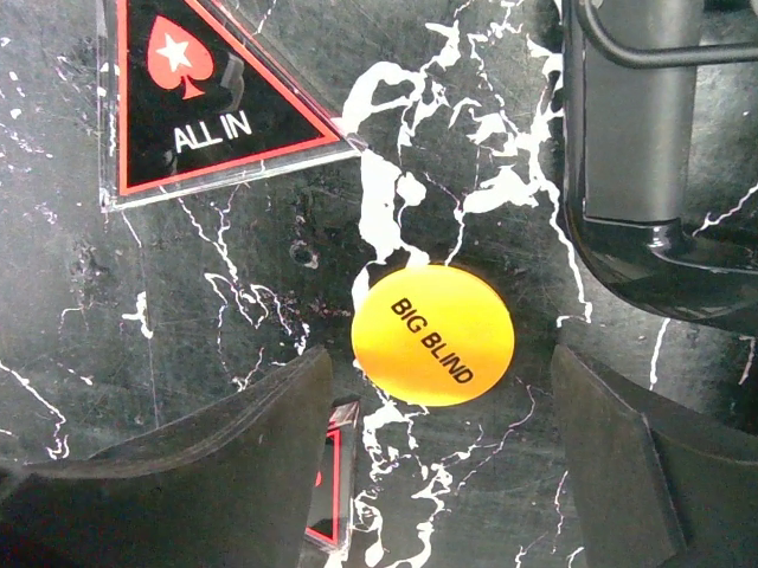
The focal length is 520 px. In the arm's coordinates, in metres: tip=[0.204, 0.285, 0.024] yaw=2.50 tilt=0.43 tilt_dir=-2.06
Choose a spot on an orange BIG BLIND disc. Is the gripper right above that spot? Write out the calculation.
Orange BIG BLIND disc: pixel (434, 335)
Spot straight below the gripper: (443, 348)
Error right in the picture ≈ -0.002 m
Error up in the picture ≈ 0.005 m
Picture right, in the arm's axes = (cos(yaw), sin(yaw)) = (cos(2.50), sin(2.50)) = (-0.801, 0.598)
Picture up, in the arm's axes = (-sin(yaw), cos(yaw)) = (-0.598, -0.801)
Move = error right * picture right + error up * picture up = -0.002 * (-0.801, 0.598) + 0.005 * (-0.598, -0.801) = (-0.001, -0.005) m
Goal = tip + move = (0.204, 0.285) + (-0.001, -0.005) = (0.203, 0.280) m
Distance to move = sqrt((-0.001)^2 + (-0.005)^2) = 0.005 m
Lined up (within 0.02 m)? 0.005 < 0.02, so yes
